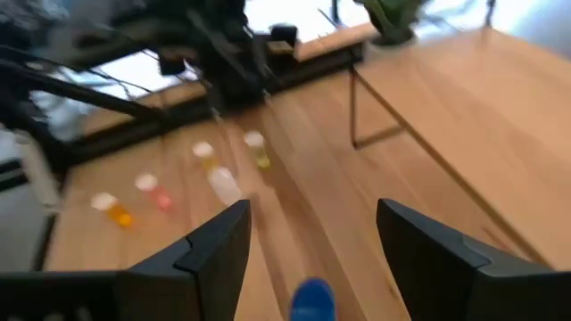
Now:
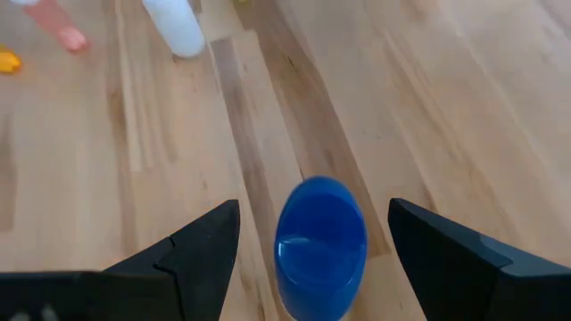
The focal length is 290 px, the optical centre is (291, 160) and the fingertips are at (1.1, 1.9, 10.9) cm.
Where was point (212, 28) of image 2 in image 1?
[246, 185]
